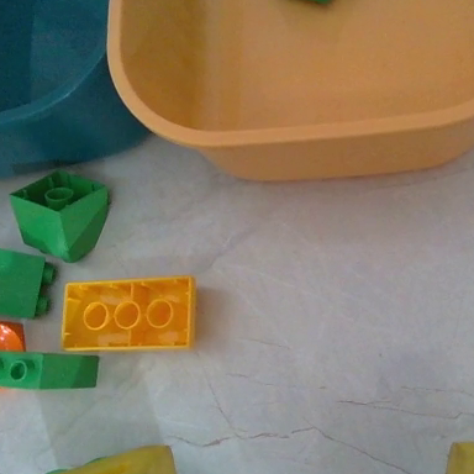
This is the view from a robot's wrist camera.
- Where should a robot be, right or left of the orange-yellow tub near column 343, row 126, to pull it away from the side edge of the picture it's nearest?
- Left.
- To close up the packing gap between the gripper and the yellow brick near column 130, row 312, which direction should the yellow brick near column 130, row 312 be pushed, as seen from the camera, left or right?
- Right.
- To hide the yellow brick near column 130, row 312, which half of the photo should you cover, the left or right?
- Left.
- If the orange-yellow tub near column 343, row 126 were pushed sideways toward the image's middle, would it go left or right?
- Left.
